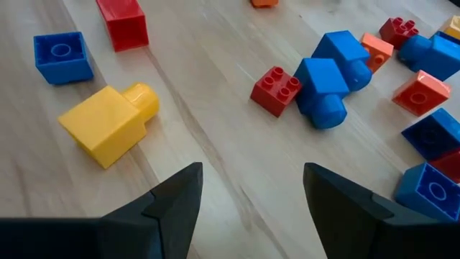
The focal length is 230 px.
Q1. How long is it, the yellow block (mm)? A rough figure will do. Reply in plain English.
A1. It's 59 millimetres long.

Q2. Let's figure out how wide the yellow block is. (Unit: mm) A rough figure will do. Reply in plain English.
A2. That'd be about 41 millimetres.

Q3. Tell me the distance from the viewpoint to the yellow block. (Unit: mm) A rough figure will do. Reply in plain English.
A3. Roughly 140 millimetres.

